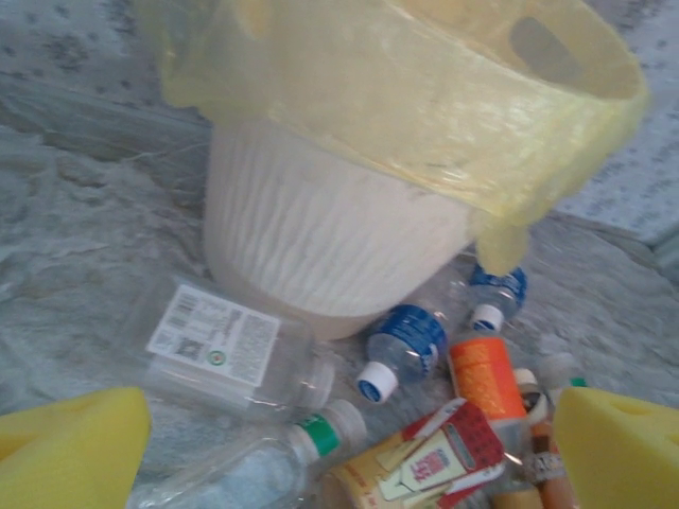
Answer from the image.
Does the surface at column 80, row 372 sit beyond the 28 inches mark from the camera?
No.
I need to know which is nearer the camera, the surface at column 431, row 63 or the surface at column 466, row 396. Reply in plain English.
Comparing the surface at column 431, row 63 and the surface at column 466, row 396, the smaller distance from the camera belongs to the surface at column 431, row 63.
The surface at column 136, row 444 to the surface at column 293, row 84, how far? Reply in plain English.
Taking depth into account, the surface at column 136, row 444 and the surface at column 293, row 84 are 6.1 inches apart.
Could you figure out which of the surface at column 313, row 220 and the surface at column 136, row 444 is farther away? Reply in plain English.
Looking at the surface at column 313, row 220 and the surface at column 136, row 444, the one further back is the surface at column 313, row 220.
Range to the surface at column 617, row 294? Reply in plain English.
Seen from the camera, the surface at column 617, row 294 lies at a depth of 25.4 inches.
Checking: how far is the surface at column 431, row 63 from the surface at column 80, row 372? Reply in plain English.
The estimated distance from the surface at column 80, row 372 to the surface at column 431, row 63 is 12.7 inches.
